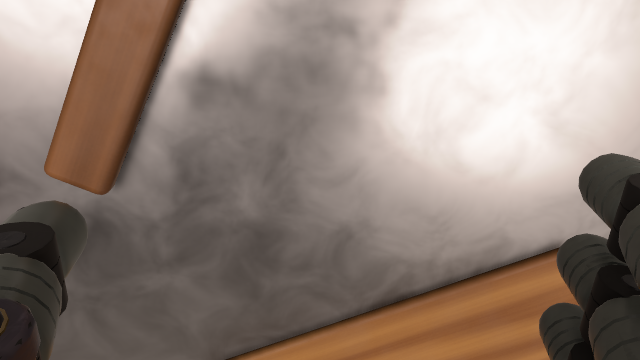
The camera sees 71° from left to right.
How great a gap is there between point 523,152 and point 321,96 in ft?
0.596

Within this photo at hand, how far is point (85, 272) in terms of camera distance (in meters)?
0.403

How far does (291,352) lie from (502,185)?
0.840 feet

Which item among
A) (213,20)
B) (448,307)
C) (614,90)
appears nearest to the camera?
(213,20)

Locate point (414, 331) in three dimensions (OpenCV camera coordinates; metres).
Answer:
(0.094, 0.150, 0.448)

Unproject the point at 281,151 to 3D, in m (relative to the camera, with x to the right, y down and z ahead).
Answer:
(-0.031, -0.023, 0.369)

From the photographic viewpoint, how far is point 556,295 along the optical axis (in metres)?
0.443

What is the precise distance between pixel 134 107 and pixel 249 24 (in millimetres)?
101

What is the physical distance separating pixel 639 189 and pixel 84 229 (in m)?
0.213

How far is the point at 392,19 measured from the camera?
332 millimetres

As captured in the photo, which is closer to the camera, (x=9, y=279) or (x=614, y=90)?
(x=9, y=279)

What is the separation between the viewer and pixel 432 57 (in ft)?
1.136

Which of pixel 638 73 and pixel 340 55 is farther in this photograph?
pixel 638 73

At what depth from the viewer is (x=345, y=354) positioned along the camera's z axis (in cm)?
45.4

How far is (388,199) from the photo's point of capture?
1.301ft

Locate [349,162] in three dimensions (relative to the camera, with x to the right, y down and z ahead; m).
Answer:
(0.025, -0.015, 0.378)

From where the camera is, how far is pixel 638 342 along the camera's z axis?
0.434 feet

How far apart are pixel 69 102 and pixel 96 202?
94mm

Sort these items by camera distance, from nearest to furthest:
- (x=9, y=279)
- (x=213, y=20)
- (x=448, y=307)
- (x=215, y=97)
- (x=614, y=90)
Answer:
(x=9, y=279)
(x=213, y=20)
(x=215, y=97)
(x=614, y=90)
(x=448, y=307)

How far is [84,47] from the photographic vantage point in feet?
0.992

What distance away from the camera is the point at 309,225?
0.401 meters

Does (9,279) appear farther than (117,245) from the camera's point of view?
No

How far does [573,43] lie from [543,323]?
241 millimetres
